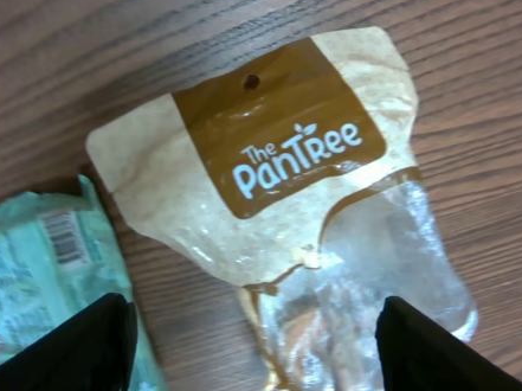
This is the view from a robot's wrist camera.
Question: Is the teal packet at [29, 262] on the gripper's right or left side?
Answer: Confirmed: left.

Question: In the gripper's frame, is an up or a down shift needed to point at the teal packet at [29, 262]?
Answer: You'd move down.

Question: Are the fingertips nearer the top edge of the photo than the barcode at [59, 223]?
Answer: Nope.

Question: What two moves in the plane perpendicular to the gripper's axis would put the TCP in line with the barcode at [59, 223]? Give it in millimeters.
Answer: Shift 89 millimeters left and 25 millimeters down.

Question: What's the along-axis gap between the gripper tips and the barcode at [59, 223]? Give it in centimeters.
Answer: Around 8.0 centimeters to go.

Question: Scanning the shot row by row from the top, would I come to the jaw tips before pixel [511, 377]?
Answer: Yep.

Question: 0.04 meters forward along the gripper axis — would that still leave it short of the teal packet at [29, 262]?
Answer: yep

